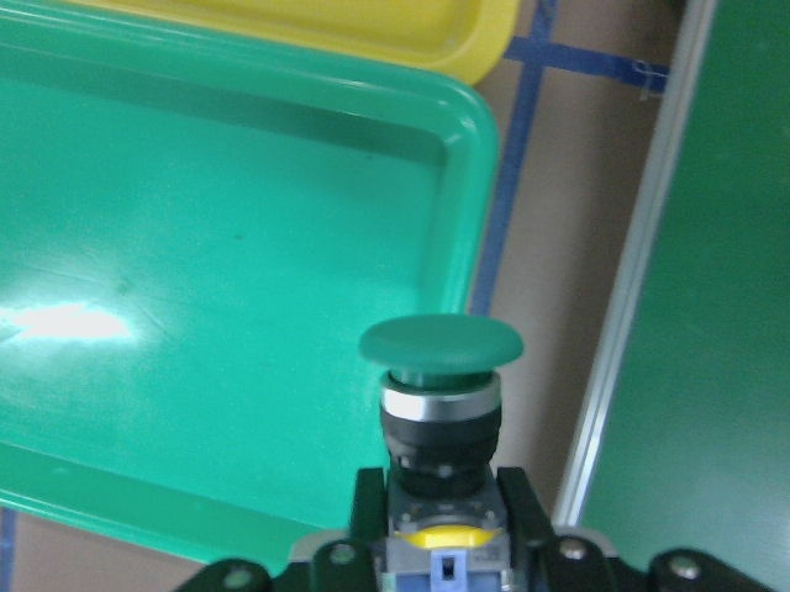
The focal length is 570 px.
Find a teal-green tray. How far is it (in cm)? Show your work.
Location: (224, 202)
Edges: (161, 550), (255, 41)
Span in pixels = √((255 - 161)² + (550 - 41)²) = 518 px
Real span ≈ 24.8 cm
Distance = focal length · real span / span in pixels = 570 · 24.8 / 518 = 27.3 cm
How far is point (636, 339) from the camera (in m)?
0.20
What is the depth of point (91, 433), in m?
0.31
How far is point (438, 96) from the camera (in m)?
0.23
